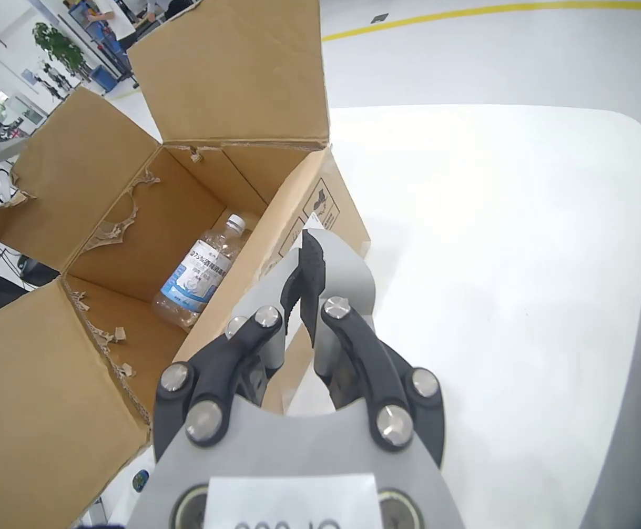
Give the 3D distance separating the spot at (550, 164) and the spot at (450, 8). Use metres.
The distance of the spot at (550, 164) from the spot at (450, 8) is about 2.064 metres.
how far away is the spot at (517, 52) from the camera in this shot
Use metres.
From where the picture was taken, the spot at (517, 52) is about 1.139 metres away.
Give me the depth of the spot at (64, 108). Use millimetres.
Relative to the camera, the spot at (64, 108) sits at a depth of 256 millimetres.
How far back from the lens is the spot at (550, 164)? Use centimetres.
Looking through the camera, the spot at (550, 164) is about 27.9 centimetres away.
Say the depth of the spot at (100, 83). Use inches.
Measured from the camera, the spot at (100, 83) is 160.6 inches away.
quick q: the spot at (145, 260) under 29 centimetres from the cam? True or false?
False.
